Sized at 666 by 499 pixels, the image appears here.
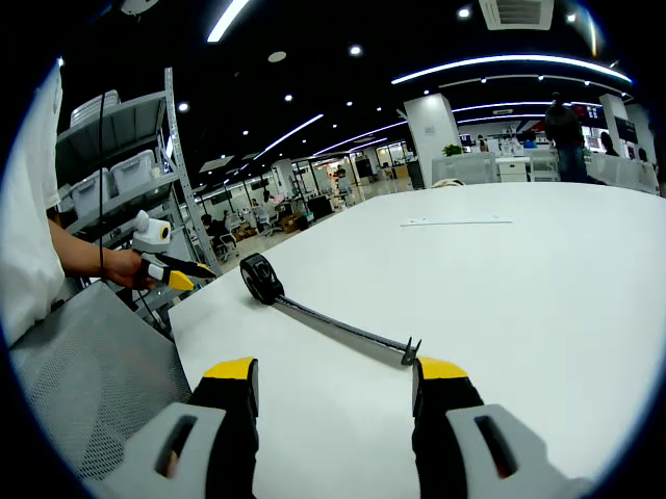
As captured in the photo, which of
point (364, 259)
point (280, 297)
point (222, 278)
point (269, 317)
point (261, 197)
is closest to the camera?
point (269, 317)

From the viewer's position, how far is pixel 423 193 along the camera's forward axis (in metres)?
0.942

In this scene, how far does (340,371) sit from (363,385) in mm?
31

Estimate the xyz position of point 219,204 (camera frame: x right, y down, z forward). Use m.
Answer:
(-3.013, -1.355, 4.993)

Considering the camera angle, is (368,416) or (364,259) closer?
(368,416)

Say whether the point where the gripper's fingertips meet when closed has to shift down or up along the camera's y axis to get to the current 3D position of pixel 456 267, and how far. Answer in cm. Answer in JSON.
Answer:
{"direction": "up", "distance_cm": 4.5}

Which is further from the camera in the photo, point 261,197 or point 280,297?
point 261,197

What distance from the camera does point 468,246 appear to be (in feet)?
1.126

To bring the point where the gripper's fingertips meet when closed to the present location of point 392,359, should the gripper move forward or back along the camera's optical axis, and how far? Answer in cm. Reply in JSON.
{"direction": "forward", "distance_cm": 6.3}

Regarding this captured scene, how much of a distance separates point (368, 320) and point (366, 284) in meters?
0.092

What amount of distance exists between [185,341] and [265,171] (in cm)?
599.2

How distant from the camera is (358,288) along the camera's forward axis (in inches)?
13.21

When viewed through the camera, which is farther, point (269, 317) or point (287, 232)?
point (287, 232)

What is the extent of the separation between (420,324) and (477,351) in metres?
0.074

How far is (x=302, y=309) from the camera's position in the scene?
1.028ft

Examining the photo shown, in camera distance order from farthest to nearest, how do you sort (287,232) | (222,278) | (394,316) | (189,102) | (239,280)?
(287,232) → (189,102) → (222,278) → (239,280) → (394,316)

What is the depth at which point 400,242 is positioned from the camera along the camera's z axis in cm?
46.2

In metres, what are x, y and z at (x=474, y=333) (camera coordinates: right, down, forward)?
(0.137, 0.076, 0.177)

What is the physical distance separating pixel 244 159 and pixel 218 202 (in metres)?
1.337

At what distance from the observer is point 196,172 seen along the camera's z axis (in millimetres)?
4473

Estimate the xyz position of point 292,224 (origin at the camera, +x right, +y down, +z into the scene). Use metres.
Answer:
(-0.922, -0.703, 4.626)

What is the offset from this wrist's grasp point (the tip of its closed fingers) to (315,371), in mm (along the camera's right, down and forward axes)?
(-24, 55, 75)

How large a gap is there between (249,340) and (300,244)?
0.441 m

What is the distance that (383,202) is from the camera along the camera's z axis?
0.995 metres

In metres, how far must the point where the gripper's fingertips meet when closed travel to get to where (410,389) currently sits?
0.079

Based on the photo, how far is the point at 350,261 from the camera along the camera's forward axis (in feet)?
1.460

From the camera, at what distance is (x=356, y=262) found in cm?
43.2
